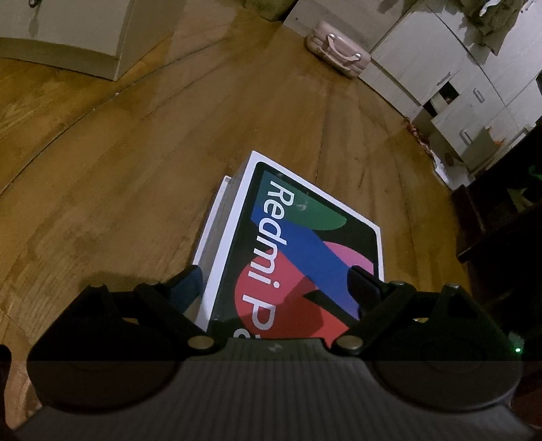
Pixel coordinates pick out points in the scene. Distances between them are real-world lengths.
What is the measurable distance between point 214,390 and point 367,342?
0.044 m

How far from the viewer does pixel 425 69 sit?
855 millimetres

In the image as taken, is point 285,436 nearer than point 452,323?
Yes

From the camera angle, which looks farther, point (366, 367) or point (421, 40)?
point (421, 40)

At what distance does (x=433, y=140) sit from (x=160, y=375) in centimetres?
142.3

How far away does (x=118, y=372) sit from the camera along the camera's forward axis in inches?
1.83

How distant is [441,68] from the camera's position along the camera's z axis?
823mm

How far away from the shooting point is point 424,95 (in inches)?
37.51

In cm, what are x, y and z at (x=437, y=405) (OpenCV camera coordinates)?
(3.6, 4.1, 3.6)

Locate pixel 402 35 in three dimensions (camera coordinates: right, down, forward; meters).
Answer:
(0.555, -0.815, 0.779)

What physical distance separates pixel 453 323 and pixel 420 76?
1.251 m

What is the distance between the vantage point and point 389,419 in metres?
0.037

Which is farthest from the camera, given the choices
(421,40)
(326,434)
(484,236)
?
(421,40)

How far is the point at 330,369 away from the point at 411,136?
1.121 meters

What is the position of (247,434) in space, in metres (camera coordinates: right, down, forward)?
(-0.006, 0.042, 0.036)

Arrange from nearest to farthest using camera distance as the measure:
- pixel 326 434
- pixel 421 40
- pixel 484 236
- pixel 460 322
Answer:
1. pixel 326 434
2. pixel 460 322
3. pixel 484 236
4. pixel 421 40

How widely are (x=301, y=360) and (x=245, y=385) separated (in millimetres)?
17

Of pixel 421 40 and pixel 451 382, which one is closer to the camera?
pixel 451 382

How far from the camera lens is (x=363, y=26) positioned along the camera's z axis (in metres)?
0.810

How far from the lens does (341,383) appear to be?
0.162 ft

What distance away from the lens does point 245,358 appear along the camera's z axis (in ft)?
0.198

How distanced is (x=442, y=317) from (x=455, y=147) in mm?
1209

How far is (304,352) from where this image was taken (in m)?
0.062
